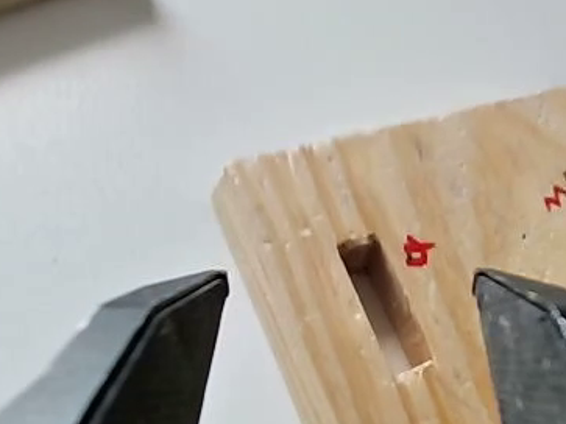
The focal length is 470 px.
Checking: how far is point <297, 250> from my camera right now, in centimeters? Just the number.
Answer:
12.7
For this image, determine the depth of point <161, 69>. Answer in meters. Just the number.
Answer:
0.169
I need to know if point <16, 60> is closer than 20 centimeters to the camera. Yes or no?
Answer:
Yes
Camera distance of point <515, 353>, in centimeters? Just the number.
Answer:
7.6
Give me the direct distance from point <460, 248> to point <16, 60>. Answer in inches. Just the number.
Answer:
5.7
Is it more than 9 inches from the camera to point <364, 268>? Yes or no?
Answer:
No
